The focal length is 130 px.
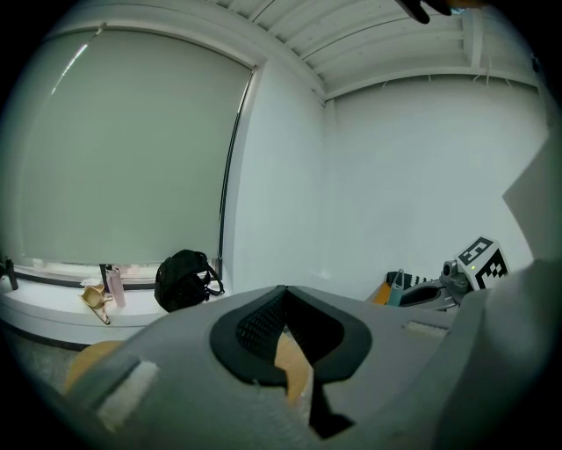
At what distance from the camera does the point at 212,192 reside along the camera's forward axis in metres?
0.940

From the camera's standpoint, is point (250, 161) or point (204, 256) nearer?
point (204, 256)

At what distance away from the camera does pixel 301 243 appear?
4.394 ft

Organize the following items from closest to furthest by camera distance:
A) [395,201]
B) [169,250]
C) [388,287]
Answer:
[169,250] → [388,287] → [395,201]

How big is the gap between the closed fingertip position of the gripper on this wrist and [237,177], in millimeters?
905

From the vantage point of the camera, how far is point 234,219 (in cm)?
87.5

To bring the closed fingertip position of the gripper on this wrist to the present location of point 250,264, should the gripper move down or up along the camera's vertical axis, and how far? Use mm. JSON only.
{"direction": "down", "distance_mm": 262}

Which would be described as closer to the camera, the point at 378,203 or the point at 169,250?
the point at 169,250

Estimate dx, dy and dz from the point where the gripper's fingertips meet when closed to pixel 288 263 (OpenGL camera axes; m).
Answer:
(0.056, -0.341, -1.132)

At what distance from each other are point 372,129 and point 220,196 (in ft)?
5.562

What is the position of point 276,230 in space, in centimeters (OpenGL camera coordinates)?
(-4.7, -7.0, -109.5)

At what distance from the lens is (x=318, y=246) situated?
1.559 m

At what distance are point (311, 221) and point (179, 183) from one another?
123.5 cm

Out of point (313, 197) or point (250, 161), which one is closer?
point (250, 161)

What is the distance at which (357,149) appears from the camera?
4.092ft

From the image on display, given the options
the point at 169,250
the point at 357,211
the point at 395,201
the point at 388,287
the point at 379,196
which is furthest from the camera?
the point at 357,211

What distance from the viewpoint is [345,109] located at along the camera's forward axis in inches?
51.30

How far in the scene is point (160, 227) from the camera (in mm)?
705

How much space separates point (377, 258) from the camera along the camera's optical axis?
43.71 inches

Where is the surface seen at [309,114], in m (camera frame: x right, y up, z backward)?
(0.312, 1.213, -1.244)

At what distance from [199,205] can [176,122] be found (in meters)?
0.633

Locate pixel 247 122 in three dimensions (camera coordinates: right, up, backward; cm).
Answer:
(-26.3, 75.7, -85.5)

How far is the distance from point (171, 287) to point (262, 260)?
2.130ft

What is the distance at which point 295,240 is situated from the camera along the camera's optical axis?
4.171ft

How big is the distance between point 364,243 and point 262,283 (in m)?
1.049

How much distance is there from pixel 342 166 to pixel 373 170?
0.344 metres

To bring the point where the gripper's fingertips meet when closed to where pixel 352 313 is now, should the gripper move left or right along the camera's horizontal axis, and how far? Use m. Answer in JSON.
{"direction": "right", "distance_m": 0.031}
